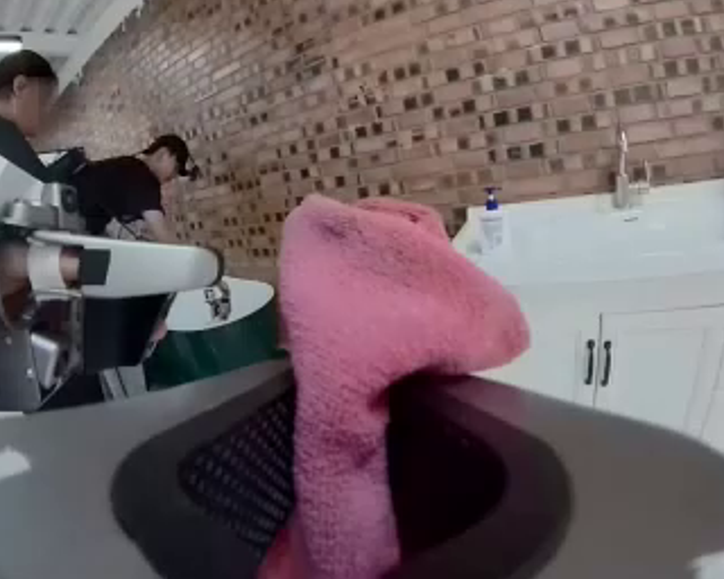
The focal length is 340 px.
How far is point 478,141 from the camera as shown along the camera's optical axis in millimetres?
1054

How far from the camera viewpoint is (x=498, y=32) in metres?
0.86

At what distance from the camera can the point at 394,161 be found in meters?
1.22

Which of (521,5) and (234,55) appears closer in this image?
(521,5)

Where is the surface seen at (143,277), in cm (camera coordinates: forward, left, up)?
(15.4, 10.8, 0.1)

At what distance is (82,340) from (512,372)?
885 millimetres

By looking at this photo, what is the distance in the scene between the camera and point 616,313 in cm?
66.9

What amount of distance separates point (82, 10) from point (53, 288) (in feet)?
12.56

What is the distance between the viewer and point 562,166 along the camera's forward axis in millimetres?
969

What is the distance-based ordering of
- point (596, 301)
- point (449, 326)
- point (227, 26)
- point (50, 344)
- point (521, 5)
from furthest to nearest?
1. point (227, 26)
2. point (521, 5)
3. point (596, 301)
4. point (50, 344)
5. point (449, 326)

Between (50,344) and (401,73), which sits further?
(401,73)

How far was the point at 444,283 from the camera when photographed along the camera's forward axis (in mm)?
92

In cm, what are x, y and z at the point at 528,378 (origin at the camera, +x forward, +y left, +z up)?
(83.8, -41.1, -23.7)

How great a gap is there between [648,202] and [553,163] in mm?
321

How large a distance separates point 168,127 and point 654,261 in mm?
2375

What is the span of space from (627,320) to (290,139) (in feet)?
4.54

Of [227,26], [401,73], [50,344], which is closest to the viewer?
[50,344]

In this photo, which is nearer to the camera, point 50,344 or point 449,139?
point 50,344

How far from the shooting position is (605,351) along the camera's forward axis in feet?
2.34

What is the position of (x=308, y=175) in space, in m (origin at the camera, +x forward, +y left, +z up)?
(1.426, 0.235, 0.495)

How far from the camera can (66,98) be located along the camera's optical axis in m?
2.49

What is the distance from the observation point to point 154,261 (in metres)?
0.16

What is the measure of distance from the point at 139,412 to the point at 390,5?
1.39 m
